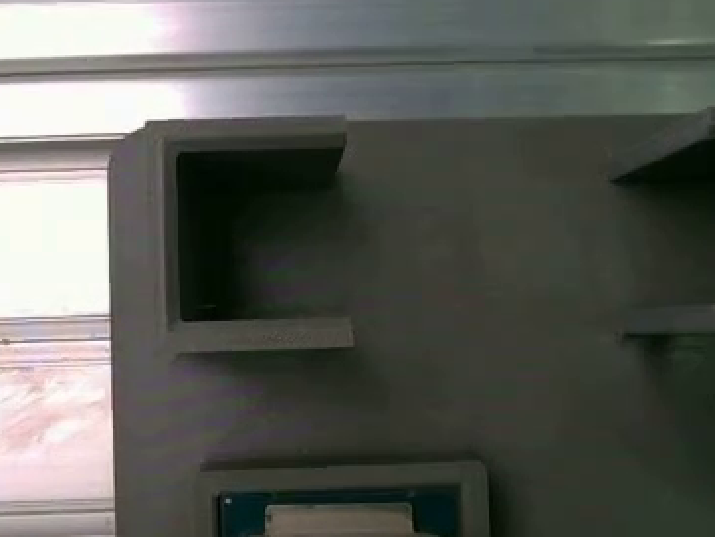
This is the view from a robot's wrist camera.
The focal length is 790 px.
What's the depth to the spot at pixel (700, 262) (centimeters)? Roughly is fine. Estimated at 17 cm.
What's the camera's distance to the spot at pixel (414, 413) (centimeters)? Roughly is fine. Roughly 17 cm from the viewpoint.
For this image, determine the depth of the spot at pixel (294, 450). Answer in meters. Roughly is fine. Close to 0.16 m.
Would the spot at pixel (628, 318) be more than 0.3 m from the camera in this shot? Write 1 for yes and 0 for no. 0
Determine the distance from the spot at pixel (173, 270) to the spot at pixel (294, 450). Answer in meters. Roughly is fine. About 0.06 m.
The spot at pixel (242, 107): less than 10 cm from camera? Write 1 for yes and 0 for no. 0
